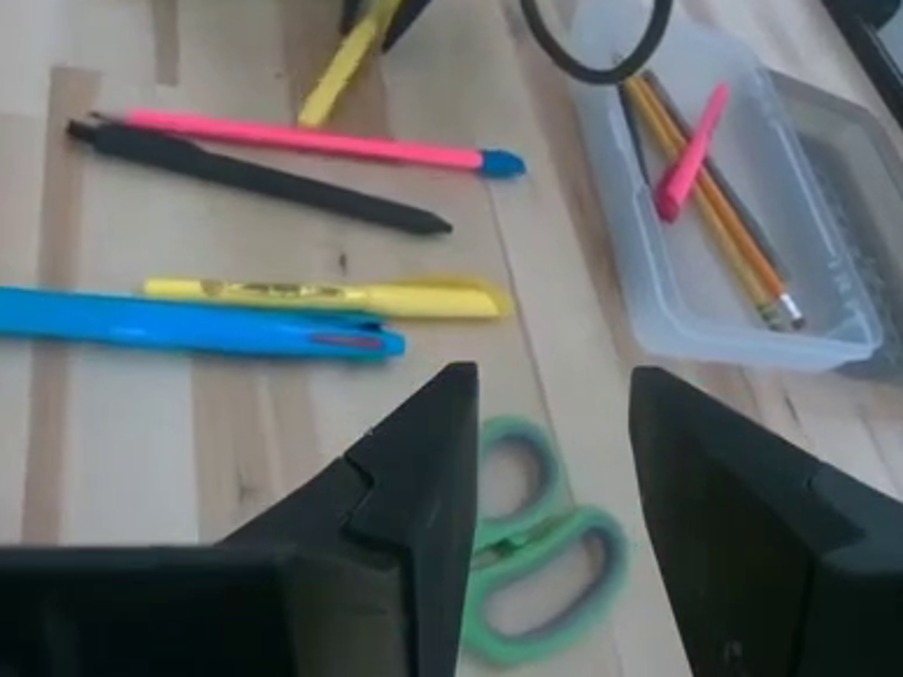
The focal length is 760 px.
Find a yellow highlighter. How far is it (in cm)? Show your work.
Position in the image: (322, 294)
Endpoints: (157, 298), (508, 298)
Size in pixels = 508 - 157 = 351 px
True size ≈ 13.1 cm
Distance from the camera = focal length * true size / size in pixels = 760 * 13.1 / 351 = 28.4 cm
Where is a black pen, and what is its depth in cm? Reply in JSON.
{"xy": [264, 177], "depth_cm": 28.0}
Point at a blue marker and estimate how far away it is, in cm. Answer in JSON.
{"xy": [159, 324], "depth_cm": 22.9}
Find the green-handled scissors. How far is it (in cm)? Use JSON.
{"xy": [541, 536], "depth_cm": 25.8}
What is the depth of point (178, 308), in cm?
23.5
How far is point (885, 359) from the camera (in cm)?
42.7
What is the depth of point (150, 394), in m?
0.227
